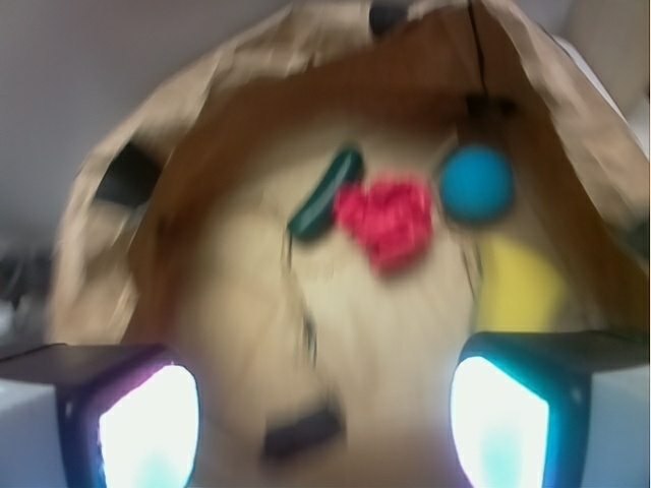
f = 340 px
[request] Not the pixel distance, the real one: how far is the surface at (370,158) from the surface at (313,244)?
[reply] Approximately 7.3 cm.
[request] distance from the surface at (202,257) to the surface at (409,237)?
[reply] Approximately 13.8 cm.
[request] Along the viewing direction, how far away is the surface at (202,257)?
[reply] Approximately 23.3 cm.
